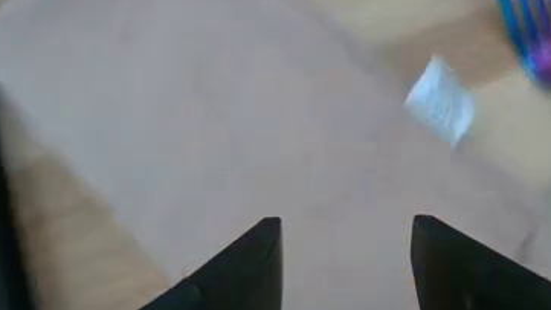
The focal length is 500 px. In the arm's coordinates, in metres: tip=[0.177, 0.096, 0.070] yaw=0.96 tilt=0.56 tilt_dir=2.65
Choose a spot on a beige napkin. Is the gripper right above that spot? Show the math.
Beige napkin: at (203, 96)
Spot straight below the gripper: (350, 245)
Offset right in the picture ~ -0.061 m
Offset up in the picture ~ 0.062 m
Picture right, in the arm's axes = (cos(yaw), sin(yaw)) = (cos(0.96), sin(0.96)) = (0.574, 0.819)
Picture up, in the arm's axes = (-sin(yaw), cos(yaw)) = (-0.819, 0.574)
Move = offset right * picture right + offset up * picture up = -0.061 * (0.574, 0.819) + 0.062 * (-0.819, 0.574) = (-0.086, -0.014) m
Goal = tip + move = (0.177, 0.096) + (-0.086, -0.014) = (0.091, 0.082) m
Length of the move = sqrt((-0.086)**2 + (-0.014)**2) = 0.087 m
Lined up (within 0.02 m)? 0.087 >= 0.02, so no
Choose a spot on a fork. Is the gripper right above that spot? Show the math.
Fork: at (542, 32)
Spot straight below the gripper: (350, 245)
Offset right in the picture ~ 0.079 m
Offset up in the picture ~ 0.083 m
Picture right, in the arm's axes = (cos(yaw), sin(yaw)) = (cos(0.96), sin(0.96)) = (0.574, 0.819)
Picture up, in the arm's axes = (-sin(yaw), cos(yaw)) = (-0.819, 0.574)
Move = offset right * picture right + offset up * picture up = 0.079 * (0.574, 0.819) + 0.083 * (-0.819, 0.574) = (-0.023, 0.112) m
Goal = tip + move = (0.177, 0.096) + (-0.023, 0.112) = (0.154, 0.208) m
Length of the move = sqrt((-0.023)**2 + 0.112**2) = 0.114 m
Lined up (within 0.02 m)? 0.114 >= 0.02, so no
